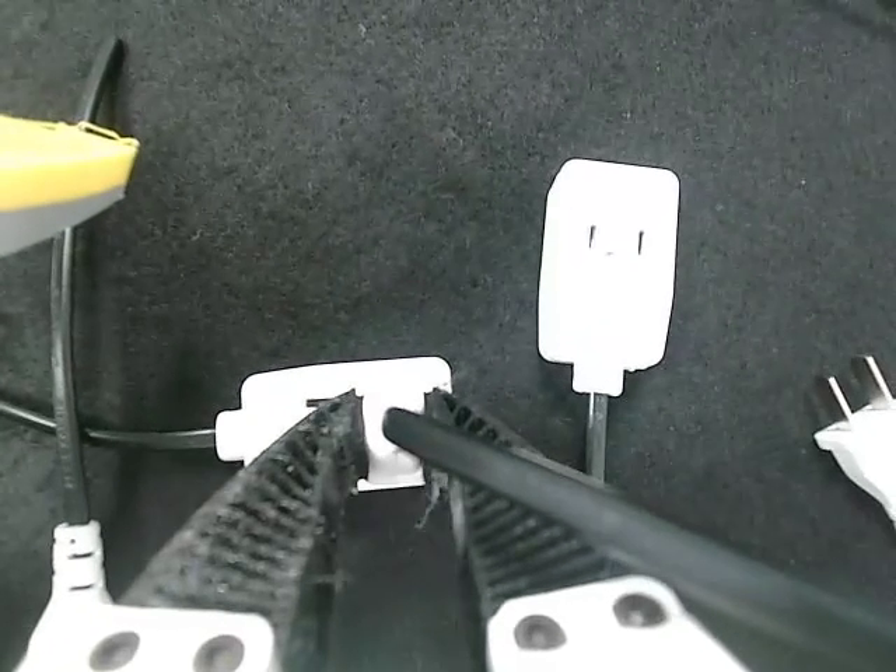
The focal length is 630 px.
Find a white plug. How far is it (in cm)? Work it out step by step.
Pixel: (611, 216)
Edges: (597, 392), (616, 164)
Size in the image = sqrt((616 - 597)^2 + (392 - 164)^2) = 229 px
Actual size ≈ 5.6 cm
Distance = focal length * actual size / size in the image = 630 * 5.6 / 229 = 15.4 cm
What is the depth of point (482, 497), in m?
0.100
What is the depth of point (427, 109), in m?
0.175
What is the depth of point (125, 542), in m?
0.156
